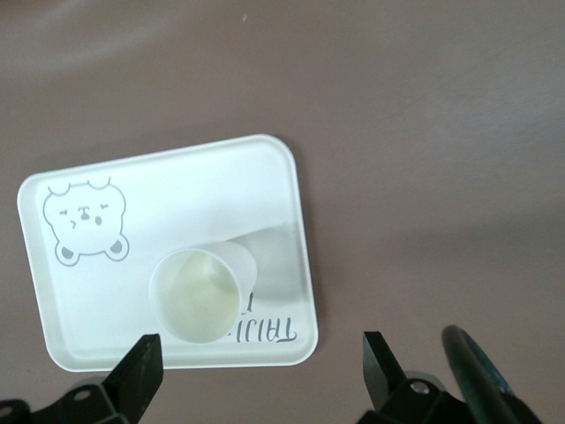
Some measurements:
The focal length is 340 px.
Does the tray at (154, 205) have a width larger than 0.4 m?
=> No
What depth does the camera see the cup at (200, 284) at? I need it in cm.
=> 33.0 cm, roughly.
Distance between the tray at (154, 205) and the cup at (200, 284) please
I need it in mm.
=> Approximately 97 mm.
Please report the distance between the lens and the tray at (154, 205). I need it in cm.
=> Its depth is about 35.2 cm.
